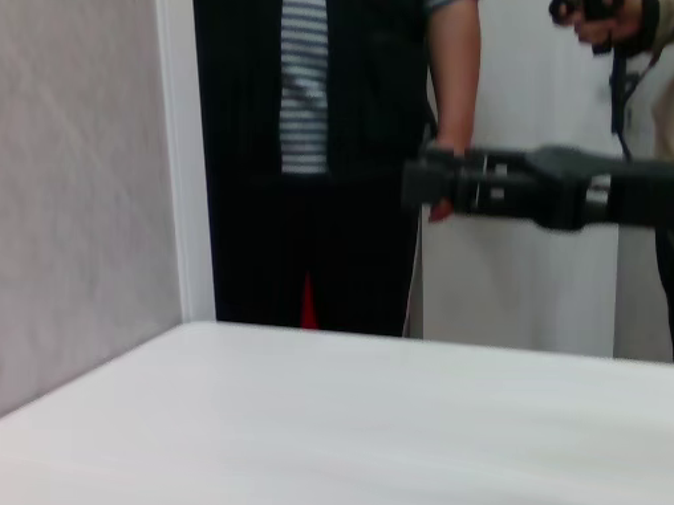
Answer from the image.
Range to the surface at <356, 318>? No need to be exact. Tell me briefly. 138 cm.
Guess how far the surface at <488, 394> is from the lens. No need to be exact. Tell me briefly. Estimated at 61 cm.
Which one is deeper in the image, the surface at <15, 284> or the surface at <453, 496>? Answer in a sentence. That's the surface at <15, 284>.
